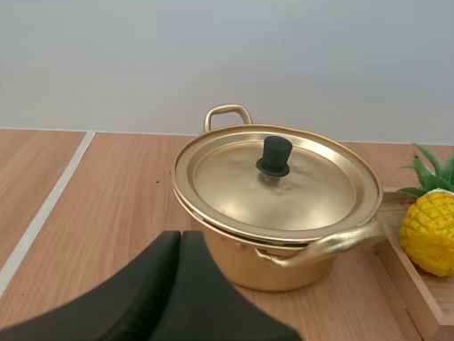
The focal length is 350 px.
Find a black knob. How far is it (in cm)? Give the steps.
Pixel: (273, 156)
Edges: (271, 176), (278, 136)
Apparent size = √((278 - 271)² + (176 - 136)²) = 41 px
True size ≈ 3.4 cm
Distance = focal length × true size / apparent size = 350 × 3.4 / 41 = 29.0 cm
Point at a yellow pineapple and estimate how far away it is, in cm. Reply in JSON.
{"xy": [441, 230], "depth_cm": 25.8}
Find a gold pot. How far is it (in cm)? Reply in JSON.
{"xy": [281, 215], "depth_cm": 24.5}
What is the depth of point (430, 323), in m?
0.240
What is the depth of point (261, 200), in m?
0.256
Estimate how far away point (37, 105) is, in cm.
46.5
